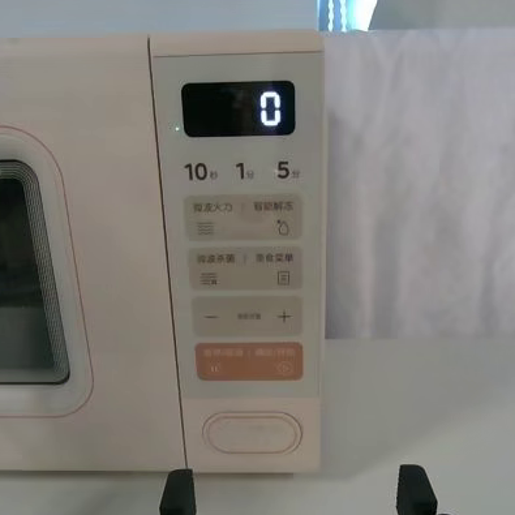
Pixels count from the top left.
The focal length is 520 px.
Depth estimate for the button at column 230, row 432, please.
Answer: 296 millimeters
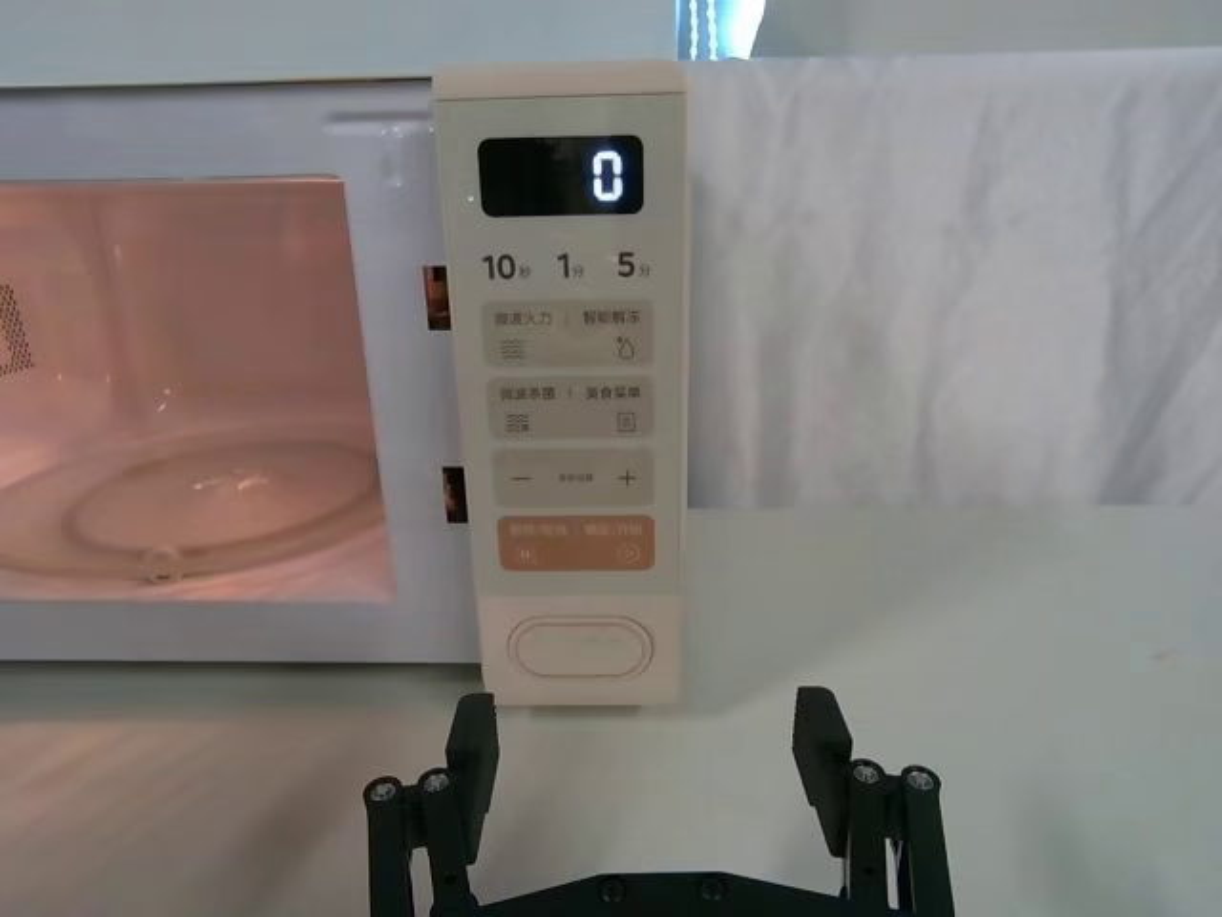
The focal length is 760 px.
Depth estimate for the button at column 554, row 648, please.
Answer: 297 millimeters
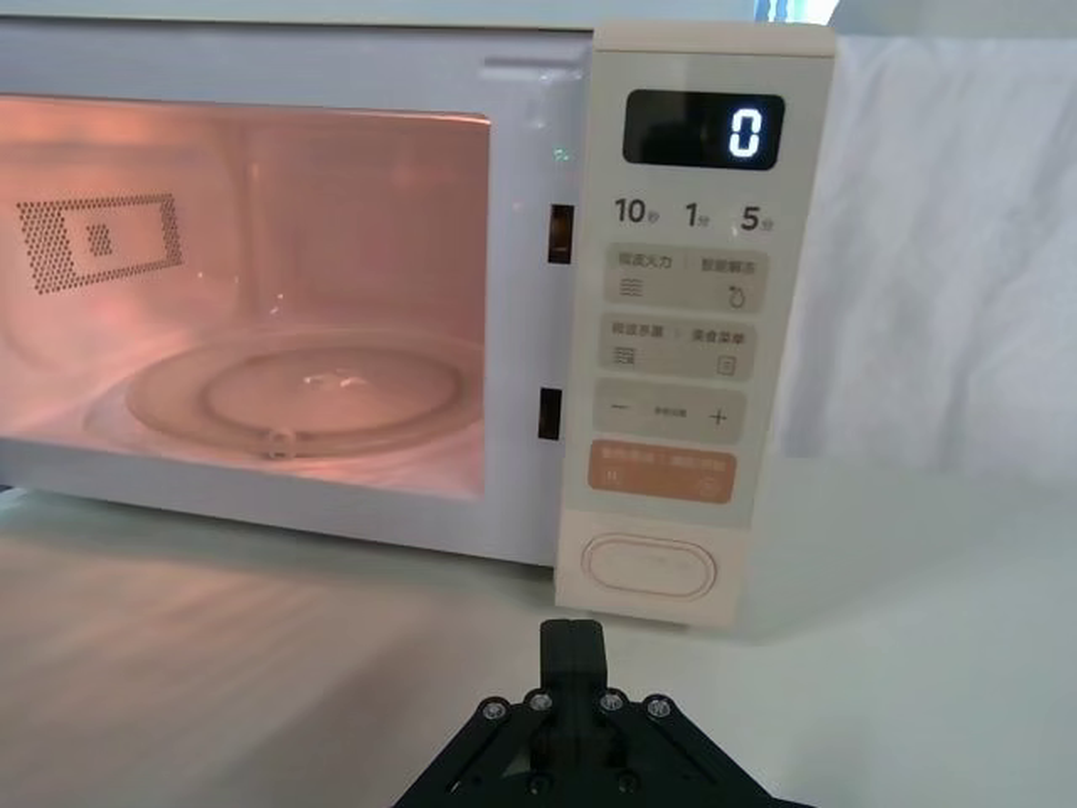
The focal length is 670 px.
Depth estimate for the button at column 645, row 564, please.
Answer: 285 millimeters
